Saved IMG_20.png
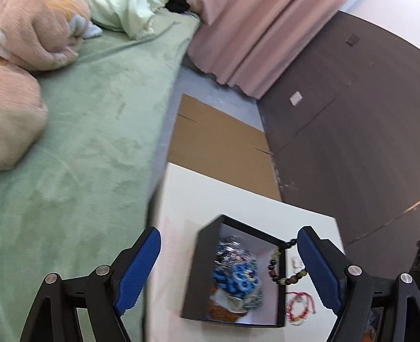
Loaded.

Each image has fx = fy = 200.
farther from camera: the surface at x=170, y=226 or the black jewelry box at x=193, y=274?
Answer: surface at x=170, y=226
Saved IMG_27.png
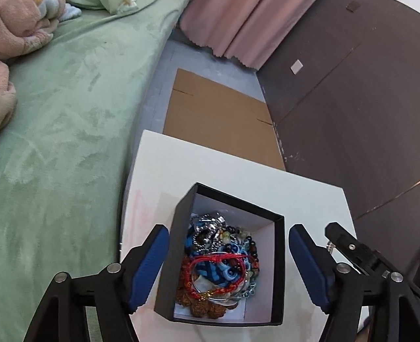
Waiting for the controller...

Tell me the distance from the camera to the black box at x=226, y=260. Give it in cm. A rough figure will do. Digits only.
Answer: 17
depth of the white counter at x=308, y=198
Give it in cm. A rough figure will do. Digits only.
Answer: 33
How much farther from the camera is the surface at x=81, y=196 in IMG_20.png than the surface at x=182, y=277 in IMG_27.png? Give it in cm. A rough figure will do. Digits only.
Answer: 4
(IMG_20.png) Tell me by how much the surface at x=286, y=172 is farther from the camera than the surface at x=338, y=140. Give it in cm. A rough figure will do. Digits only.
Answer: 28
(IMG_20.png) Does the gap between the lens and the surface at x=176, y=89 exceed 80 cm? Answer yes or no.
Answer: yes
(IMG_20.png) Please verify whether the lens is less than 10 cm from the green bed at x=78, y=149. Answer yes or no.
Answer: no
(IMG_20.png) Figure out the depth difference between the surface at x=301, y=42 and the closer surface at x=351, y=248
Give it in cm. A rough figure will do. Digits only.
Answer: 57
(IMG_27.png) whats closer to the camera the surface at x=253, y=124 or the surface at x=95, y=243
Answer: surface at x=95, y=243
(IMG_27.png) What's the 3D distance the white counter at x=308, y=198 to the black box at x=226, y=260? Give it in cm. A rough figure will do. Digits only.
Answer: 23
